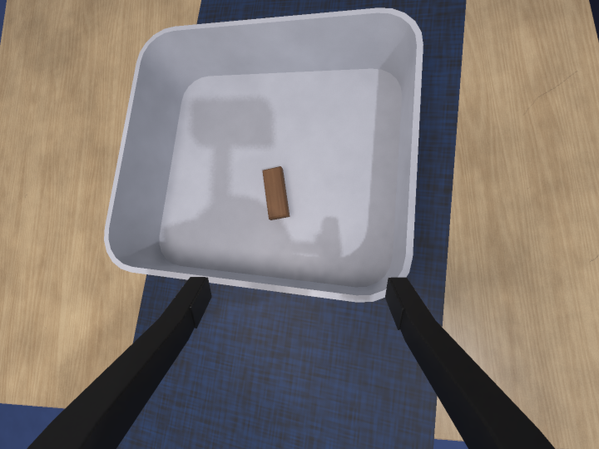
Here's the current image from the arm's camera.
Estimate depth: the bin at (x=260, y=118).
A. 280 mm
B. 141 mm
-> A
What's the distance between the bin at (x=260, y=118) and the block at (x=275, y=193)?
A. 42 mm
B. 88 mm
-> B
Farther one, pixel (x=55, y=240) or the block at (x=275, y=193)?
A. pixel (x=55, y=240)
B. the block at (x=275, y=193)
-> A
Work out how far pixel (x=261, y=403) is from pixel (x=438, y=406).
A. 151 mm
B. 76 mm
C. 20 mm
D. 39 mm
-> A
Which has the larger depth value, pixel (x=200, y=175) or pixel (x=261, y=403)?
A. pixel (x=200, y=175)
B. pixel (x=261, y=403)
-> A
